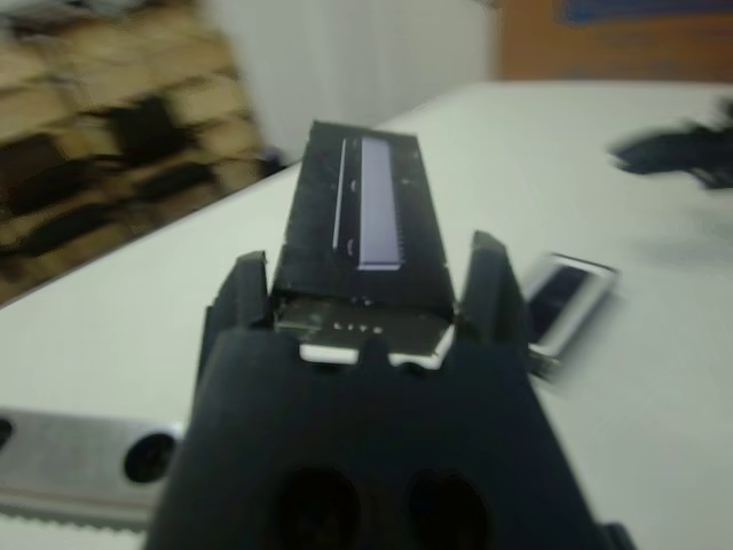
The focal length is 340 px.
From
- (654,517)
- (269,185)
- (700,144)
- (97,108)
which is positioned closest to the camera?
(654,517)

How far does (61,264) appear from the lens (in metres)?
1.956

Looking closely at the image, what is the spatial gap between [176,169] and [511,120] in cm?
235.1

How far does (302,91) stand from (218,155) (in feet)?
2.737

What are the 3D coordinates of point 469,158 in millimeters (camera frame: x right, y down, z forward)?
(191, -185, 528)

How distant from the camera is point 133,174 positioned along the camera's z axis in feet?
7.564

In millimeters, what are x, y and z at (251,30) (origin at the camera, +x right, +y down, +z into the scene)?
(-661, -1714, 2340)

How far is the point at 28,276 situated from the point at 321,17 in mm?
2496

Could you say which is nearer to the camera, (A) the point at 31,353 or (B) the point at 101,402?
(B) the point at 101,402

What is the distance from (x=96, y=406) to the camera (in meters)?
0.295

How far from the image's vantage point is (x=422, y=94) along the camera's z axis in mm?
2563

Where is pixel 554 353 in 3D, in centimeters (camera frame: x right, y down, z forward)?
(13.0, 4.8, 21.1)

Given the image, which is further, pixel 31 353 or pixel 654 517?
pixel 31 353

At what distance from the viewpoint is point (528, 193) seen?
404mm

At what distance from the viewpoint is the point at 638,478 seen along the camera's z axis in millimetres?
165

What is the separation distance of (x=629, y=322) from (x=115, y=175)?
108.40 inches

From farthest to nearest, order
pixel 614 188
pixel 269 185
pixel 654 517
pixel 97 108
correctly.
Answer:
pixel 97 108, pixel 269 185, pixel 614 188, pixel 654 517

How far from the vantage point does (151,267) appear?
490mm

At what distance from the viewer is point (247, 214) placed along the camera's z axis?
56.6cm

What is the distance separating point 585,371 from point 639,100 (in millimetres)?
595

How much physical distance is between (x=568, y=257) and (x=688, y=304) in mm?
82

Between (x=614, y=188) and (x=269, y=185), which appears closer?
(x=614, y=188)

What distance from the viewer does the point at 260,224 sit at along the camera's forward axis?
1.707 ft
